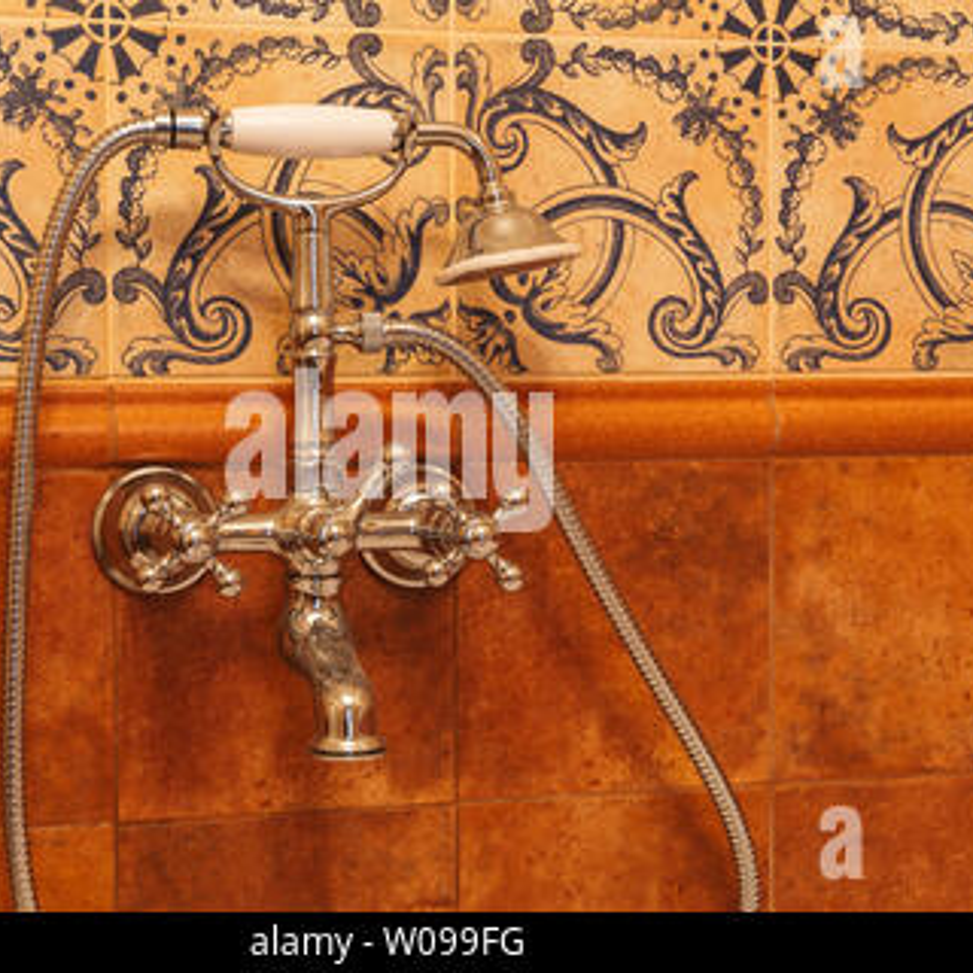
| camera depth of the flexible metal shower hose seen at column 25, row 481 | 121 centimetres |
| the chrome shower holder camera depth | 123 centimetres |
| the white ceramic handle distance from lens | 120 centimetres |
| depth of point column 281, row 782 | 134 centimetres |
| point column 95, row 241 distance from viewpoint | 130 centimetres |
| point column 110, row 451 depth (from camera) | 129 centimetres |
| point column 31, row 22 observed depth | 129 centimetres |
